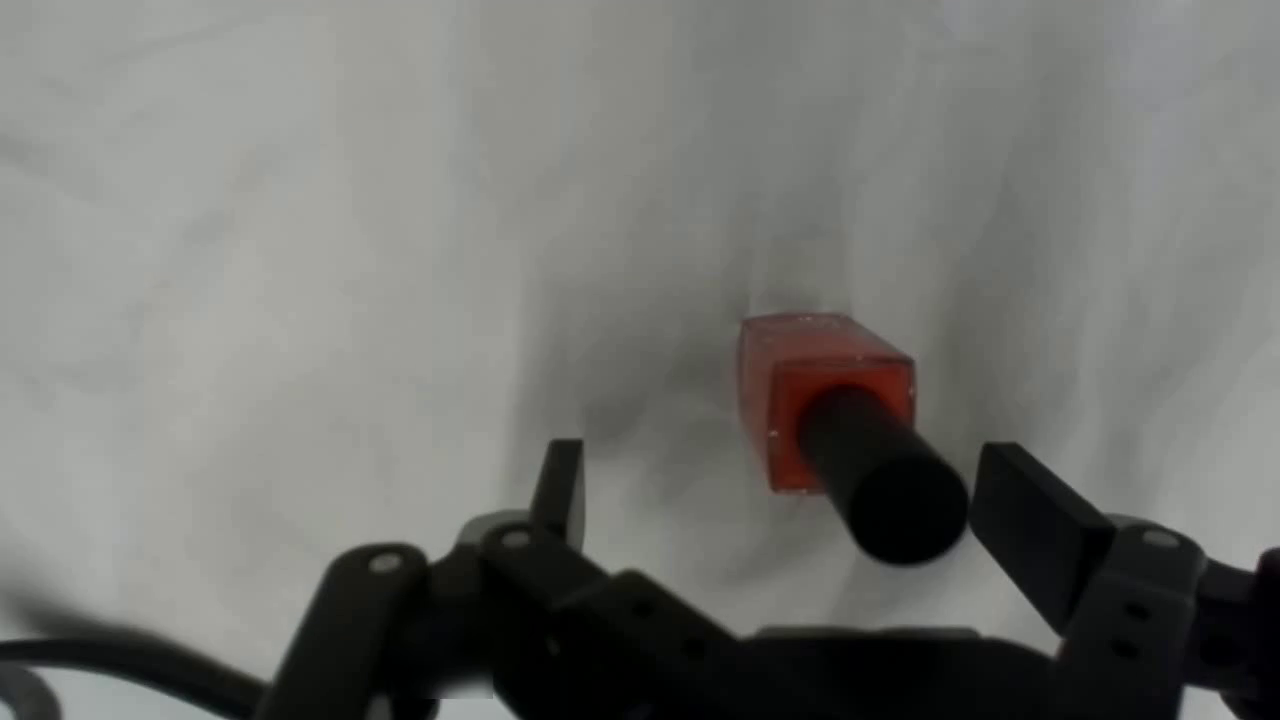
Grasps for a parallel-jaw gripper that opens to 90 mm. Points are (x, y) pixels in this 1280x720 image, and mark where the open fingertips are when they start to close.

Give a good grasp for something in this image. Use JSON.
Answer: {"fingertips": [[756, 497], [946, 367]]}

